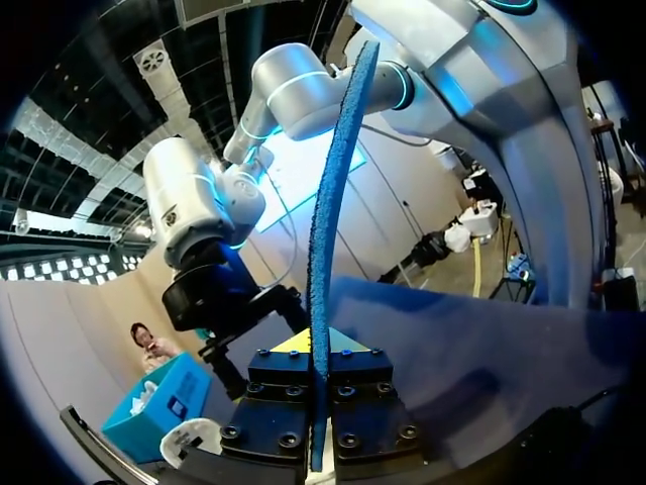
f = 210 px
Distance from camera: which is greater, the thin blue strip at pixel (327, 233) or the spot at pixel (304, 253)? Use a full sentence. Between the thin blue strip at pixel (327, 233) and the spot at pixel (304, 253), the object deeper in the scene is the spot at pixel (304, 253).
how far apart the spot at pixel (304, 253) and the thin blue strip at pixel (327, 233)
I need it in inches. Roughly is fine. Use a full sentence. The distance from the spot at pixel (304, 253) to the thin blue strip at pixel (327, 233) is 83 in.
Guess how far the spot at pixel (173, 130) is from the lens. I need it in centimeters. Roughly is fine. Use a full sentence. The spot at pixel (173, 130) is at a depth of 325 cm.
